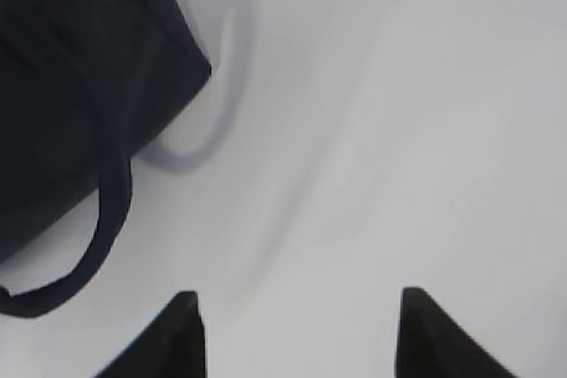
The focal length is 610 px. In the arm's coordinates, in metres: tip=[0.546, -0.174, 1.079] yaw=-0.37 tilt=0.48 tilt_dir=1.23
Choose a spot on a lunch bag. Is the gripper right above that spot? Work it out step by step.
Lunch bag: at (14, 90)
Where the gripper would land: (294, 261)
Offset right in the picture ≈ -0.124 m
Offset up in the picture ≈ 0.086 m
Picture right, in the arm's axes = (cos(yaw), sin(yaw)) = (cos(-0.37), sin(-0.37)) = (0.932, -0.362)
Picture up, in the arm's axes = (-sin(yaw), cos(yaw)) = (0.362, 0.932)
Move = offset right * picture right + offset up * picture up = -0.124 * (0.932, -0.362) + 0.086 * (0.362, 0.932) = (-0.084, 0.125) m
Goal = tip + move = (0.546, -0.174) + (-0.084, 0.125) = (0.462, -0.049) m
Length of the move = sqrt((-0.084)^2 + 0.125^2) = 0.151 m
Lined up (within 0.02 m)? 0.151 >= 0.02, so no
